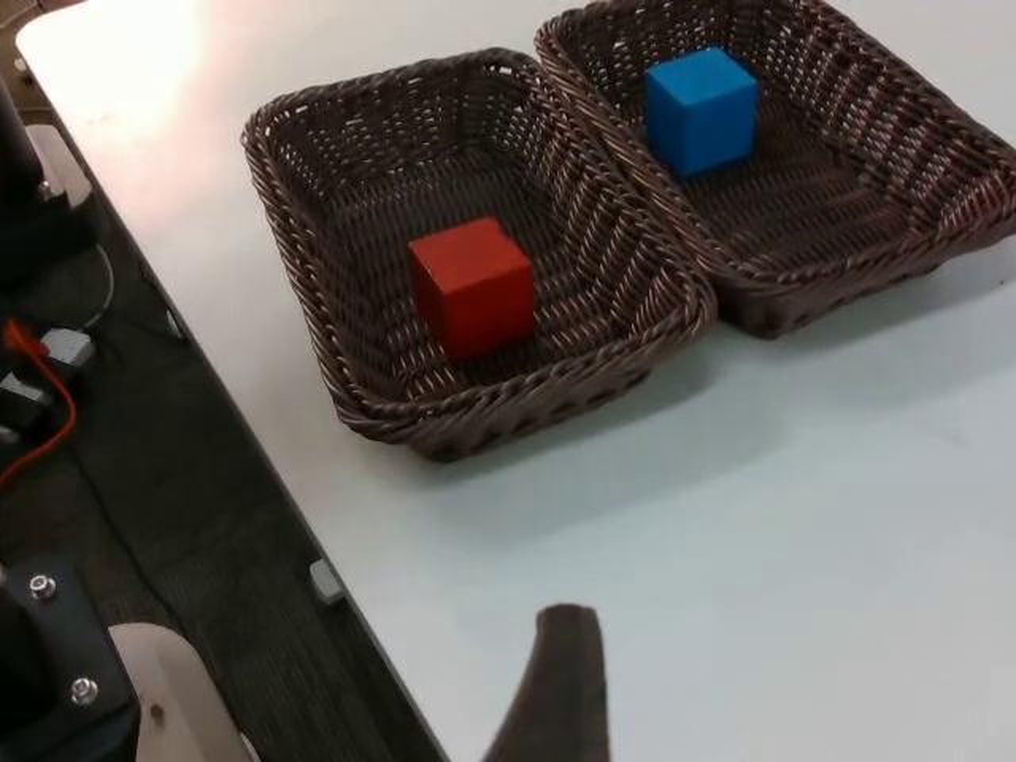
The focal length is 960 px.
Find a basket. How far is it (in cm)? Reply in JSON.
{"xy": [375, 162], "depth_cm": 63.2}
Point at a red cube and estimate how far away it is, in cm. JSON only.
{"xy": [470, 270], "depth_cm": 49.3}
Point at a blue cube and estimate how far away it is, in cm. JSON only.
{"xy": [700, 94], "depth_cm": 57.5}
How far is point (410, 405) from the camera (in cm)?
43.2
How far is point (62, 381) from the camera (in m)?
1.63
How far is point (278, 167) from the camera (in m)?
0.58
